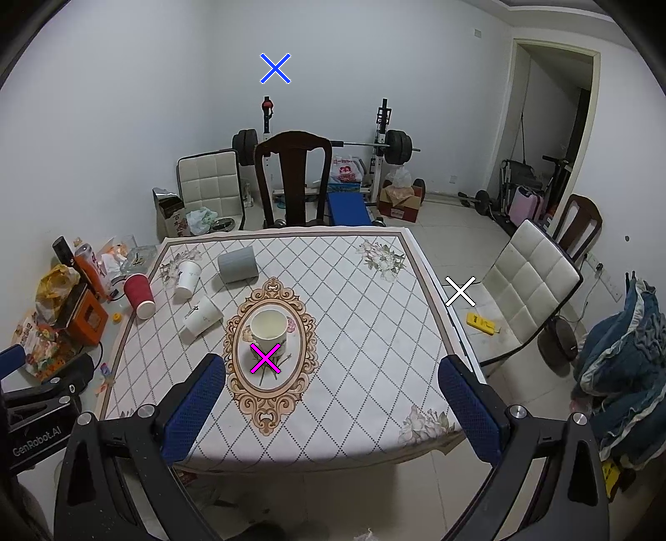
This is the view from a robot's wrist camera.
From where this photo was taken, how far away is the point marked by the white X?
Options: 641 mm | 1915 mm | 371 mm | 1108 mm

1108 mm

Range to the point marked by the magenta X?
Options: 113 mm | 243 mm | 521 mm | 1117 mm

521 mm

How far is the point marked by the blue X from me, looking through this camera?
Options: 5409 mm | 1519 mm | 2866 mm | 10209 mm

1519 mm

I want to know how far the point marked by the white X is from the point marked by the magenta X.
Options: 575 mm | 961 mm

961 mm

